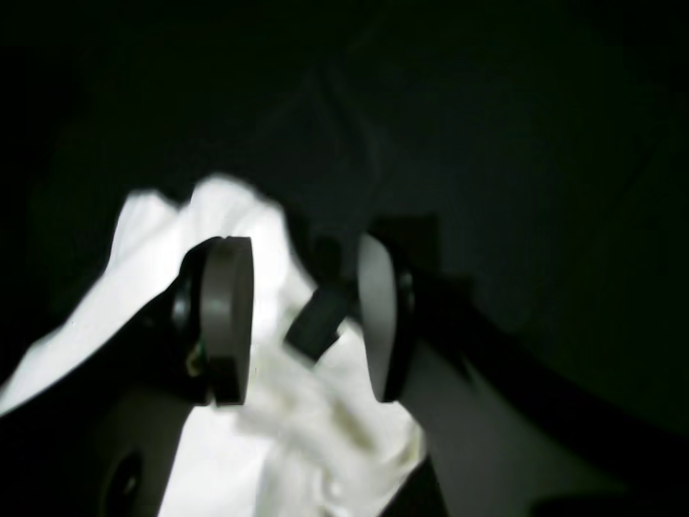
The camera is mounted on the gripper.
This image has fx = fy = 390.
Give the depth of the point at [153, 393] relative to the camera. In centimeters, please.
6.5
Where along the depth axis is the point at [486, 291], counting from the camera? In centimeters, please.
26.4
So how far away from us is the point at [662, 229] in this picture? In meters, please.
0.289
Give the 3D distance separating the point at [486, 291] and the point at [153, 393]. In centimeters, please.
23.3
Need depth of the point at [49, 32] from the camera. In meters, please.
0.269
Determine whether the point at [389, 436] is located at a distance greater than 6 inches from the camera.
yes
